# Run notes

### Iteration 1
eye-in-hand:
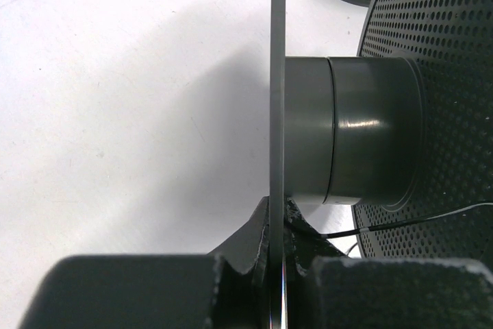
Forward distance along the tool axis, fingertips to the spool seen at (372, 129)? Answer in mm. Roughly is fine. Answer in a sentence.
Ignoring sideways offset, the spool seen at (372, 129) is ahead of the fingertips along the approach axis by 29 mm.

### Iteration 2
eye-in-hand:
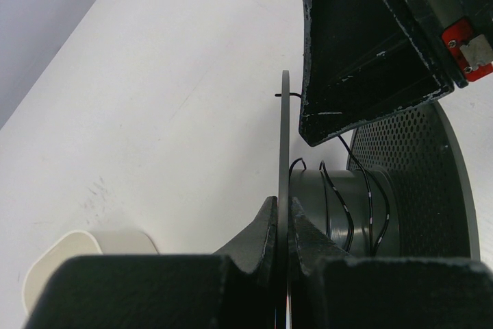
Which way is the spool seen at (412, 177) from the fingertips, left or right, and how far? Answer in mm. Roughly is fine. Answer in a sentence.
The side-to-side move that centers the gripper on the spool seen at (412, 177) is 70 mm to the right.
